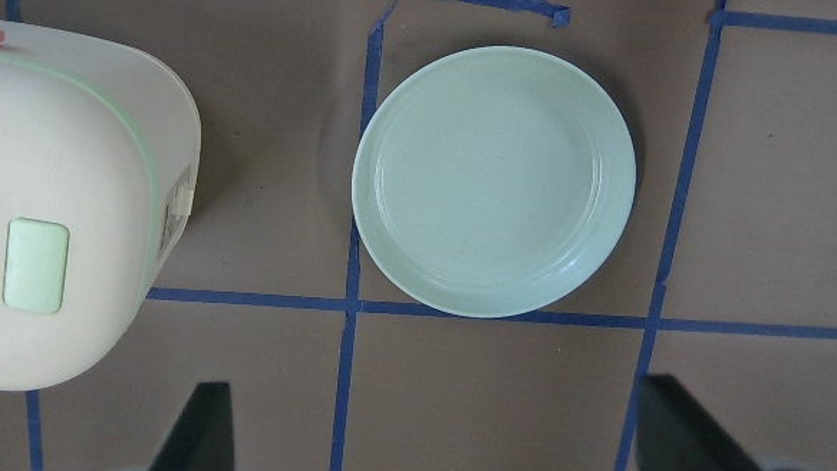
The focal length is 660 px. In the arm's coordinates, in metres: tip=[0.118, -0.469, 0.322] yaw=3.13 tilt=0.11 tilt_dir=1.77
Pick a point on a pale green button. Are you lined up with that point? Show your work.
Pale green button: at (38, 244)
Going straight down, the gripper lands at: (388, 145)
Offset right in the image ≈ -0.162 m
Offset up in the image ≈ -0.008 m
Image right, in the arm's axes = (cos(yaw), sin(yaw)) = (cos(3.13), sin(3.13)) = (-1.000, 0.012)
Image up, in the arm's axes = (-sin(yaw), cos(yaw)) = (-0.012, -1.000)
Move = offset right · image right + offset up · image up = -0.162 · (-1.000, 0.012) + (-0.008) · (-0.012, -1.000) = (0.162, 0.006) m
Goal = tip + move = (0.118, -0.469) + (0.162, 0.006) = (0.280, -0.463) m
Distance to move = √(0.162² + 0.006²) = 0.162 m
Lined up (within 0.02 m)? 0.162 ≥ 0.02, so no
